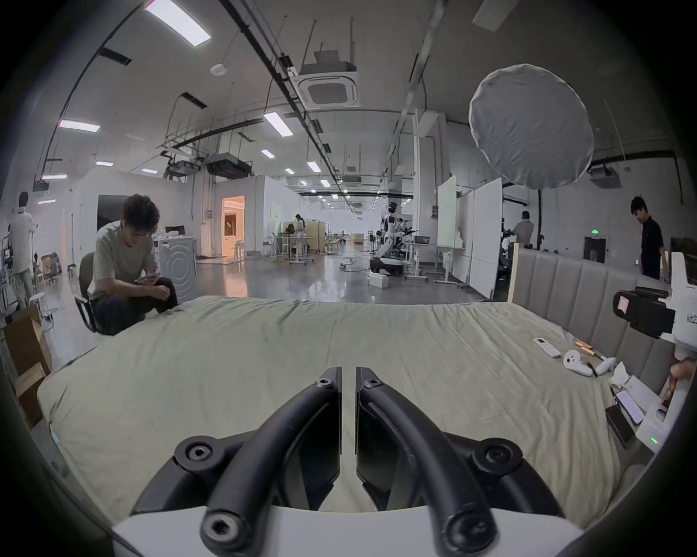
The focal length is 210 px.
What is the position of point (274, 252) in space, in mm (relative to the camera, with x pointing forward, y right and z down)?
(6345, -2371, -873)

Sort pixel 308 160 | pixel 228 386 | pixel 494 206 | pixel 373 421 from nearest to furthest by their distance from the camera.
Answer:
pixel 373 421 → pixel 228 386 → pixel 494 206 → pixel 308 160

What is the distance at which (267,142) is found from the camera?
19.278 feet

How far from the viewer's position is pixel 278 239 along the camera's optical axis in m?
6.418

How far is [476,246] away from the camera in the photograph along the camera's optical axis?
298.8 cm

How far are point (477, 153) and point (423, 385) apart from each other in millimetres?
7889

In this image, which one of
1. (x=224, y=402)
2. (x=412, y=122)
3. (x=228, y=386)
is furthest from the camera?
(x=412, y=122)

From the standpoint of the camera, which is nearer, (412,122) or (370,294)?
(370,294)

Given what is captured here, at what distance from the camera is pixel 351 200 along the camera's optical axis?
6926 mm

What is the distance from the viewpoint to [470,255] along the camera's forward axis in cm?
321.6

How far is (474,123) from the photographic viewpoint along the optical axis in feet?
2.871

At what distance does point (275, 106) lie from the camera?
3482 millimetres

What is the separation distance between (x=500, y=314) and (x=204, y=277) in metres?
4.838

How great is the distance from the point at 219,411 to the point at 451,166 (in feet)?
24.311

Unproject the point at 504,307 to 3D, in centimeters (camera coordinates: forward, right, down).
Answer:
(96.4, 89.3, 16.1)

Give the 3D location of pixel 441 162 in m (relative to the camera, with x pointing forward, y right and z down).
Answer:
(5.144, 2.773, -3.504)

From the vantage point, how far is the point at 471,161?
213.14 inches

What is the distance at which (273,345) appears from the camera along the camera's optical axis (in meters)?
0.614

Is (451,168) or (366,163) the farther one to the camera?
(366,163)

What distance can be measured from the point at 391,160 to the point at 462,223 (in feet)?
14.607

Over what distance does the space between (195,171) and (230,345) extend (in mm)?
7762

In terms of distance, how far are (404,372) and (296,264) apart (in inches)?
207.86
